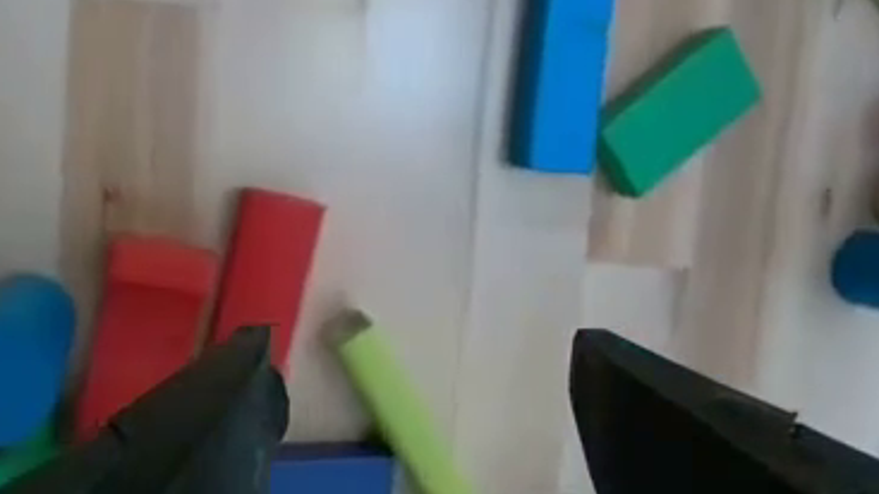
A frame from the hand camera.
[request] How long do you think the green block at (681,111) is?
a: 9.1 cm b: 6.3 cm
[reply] b
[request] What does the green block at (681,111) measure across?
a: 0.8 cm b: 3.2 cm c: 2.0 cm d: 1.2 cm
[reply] b
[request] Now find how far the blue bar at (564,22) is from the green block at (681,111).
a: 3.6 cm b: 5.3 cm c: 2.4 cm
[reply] b
